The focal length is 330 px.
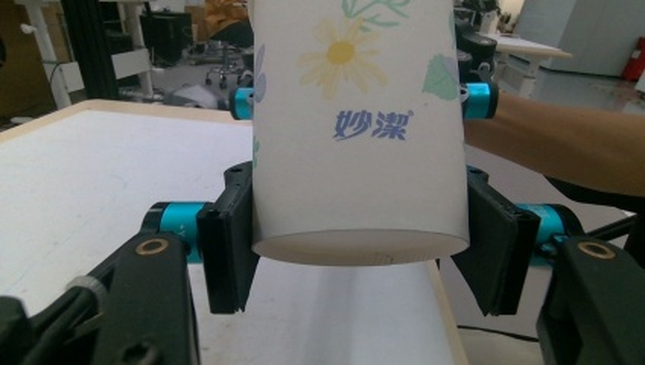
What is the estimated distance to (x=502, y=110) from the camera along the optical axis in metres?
0.286

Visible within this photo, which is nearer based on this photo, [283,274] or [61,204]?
[283,274]

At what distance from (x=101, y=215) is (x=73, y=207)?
32 mm

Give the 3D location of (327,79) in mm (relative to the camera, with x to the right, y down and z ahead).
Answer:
(1, -20, 65)

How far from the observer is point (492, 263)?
0.070 metres

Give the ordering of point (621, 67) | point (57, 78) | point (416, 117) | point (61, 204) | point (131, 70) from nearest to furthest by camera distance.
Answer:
point (416, 117)
point (61, 204)
point (57, 78)
point (131, 70)
point (621, 67)

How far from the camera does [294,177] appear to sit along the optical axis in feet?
0.215

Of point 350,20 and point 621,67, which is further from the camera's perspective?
point 621,67

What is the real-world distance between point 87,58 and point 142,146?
965mm

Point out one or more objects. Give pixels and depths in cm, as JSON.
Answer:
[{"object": "cup", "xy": [358, 151], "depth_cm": 6.3}]

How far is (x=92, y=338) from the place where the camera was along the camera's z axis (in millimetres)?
60

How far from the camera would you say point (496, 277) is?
0.068 m

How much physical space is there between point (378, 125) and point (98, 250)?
0.286 m

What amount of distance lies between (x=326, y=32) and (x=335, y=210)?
0.036 metres

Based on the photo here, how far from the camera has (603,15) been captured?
438.0 centimetres

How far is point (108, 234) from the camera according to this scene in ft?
0.923

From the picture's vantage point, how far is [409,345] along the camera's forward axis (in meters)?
0.214

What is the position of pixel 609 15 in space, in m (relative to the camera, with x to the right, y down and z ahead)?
(3.815, -2.221, 4.376)
